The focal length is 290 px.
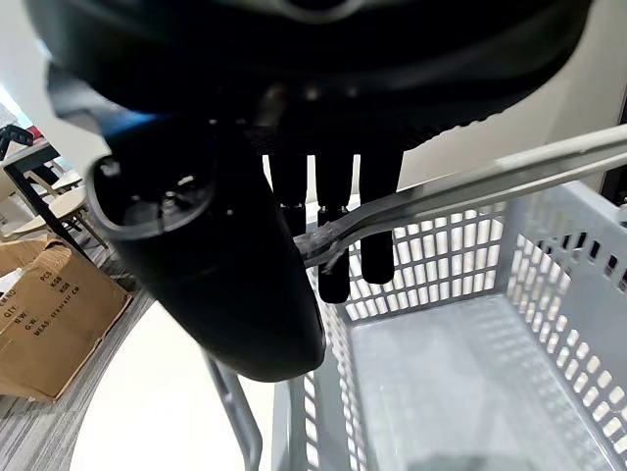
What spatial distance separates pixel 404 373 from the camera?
14.27 inches

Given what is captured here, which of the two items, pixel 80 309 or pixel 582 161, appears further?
pixel 80 309

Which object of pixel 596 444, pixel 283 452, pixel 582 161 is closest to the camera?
pixel 582 161

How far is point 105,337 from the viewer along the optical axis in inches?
58.04

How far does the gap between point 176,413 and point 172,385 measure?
56 mm

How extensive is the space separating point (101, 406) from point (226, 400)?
19.87 inches

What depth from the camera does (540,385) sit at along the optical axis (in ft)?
1.010

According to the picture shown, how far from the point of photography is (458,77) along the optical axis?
0.051 m

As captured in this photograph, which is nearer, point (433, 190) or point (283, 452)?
point (433, 190)

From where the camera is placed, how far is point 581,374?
0.284m

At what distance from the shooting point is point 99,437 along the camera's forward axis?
465mm

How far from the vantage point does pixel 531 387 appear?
309mm

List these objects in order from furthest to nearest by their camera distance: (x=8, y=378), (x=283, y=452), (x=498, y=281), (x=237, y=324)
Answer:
(x=8, y=378) > (x=498, y=281) > (x=283, y=452) > (x=237, y=324)

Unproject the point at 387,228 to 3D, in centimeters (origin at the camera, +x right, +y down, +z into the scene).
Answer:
(2.5, -0.5, 9.6)

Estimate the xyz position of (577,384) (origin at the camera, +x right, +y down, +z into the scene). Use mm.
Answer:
(264, 140, 290)

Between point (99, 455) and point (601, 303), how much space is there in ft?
2.162

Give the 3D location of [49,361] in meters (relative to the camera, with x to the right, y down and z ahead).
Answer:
(-1.139, 0.512, 1.273)

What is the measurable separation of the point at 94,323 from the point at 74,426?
54.2 centimetres

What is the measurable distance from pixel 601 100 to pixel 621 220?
566mm

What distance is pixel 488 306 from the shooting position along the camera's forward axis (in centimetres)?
38.3

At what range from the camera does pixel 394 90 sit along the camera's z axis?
5.3 centimetres

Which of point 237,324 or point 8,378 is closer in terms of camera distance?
point 237,324

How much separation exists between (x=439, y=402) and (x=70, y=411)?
4.695ft
